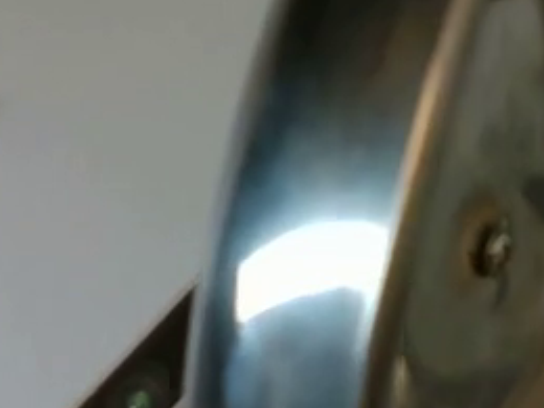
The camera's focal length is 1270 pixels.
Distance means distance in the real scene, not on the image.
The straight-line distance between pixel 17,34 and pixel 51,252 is twelve centimetres.
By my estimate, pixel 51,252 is seventy-two centimetres from the camera.
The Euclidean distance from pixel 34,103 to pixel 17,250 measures eight centimetres.
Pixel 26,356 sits seventy-four centimetres from the camera.
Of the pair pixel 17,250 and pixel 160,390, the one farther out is pixel 17,250.
